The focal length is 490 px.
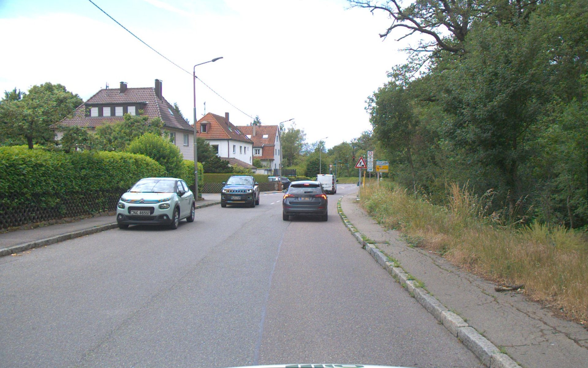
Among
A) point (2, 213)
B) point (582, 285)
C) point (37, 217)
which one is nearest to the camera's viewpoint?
point (582, 285)

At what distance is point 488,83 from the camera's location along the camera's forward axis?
14.8m

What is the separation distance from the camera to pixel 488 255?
801 centimetres

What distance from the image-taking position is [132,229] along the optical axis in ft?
48.5

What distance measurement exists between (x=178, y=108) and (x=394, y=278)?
214 feet

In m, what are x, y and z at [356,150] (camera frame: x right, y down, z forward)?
(3.72, -1.92, 32.18)

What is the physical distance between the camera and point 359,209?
25135 millimetres

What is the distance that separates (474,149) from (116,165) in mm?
12909

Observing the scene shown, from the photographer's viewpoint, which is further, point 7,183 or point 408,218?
point 408,218

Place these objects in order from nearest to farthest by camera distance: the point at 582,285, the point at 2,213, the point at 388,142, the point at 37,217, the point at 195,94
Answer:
the point at 582,285 < the point at 2,213 < the point at 37,217 < the point at 195,94 < the point at 388,142

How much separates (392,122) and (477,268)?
29009 millimetres

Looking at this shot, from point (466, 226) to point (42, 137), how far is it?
1285 cm

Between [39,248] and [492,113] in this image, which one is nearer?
[39,248]

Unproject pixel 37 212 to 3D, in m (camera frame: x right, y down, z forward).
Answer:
(-7.19, 0.81, 13.62)

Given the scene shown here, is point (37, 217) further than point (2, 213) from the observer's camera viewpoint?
Yes

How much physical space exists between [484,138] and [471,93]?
7.54 ft

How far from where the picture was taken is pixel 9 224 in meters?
12.8

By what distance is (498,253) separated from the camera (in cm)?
771

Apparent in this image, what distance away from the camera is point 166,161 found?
2475 centimetres

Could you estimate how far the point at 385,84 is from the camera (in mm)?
38915

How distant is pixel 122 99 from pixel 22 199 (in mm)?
44516

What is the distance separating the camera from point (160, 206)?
1413 centimetres

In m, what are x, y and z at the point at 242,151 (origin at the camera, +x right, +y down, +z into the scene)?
(-9.09, -4.59, 79.86)
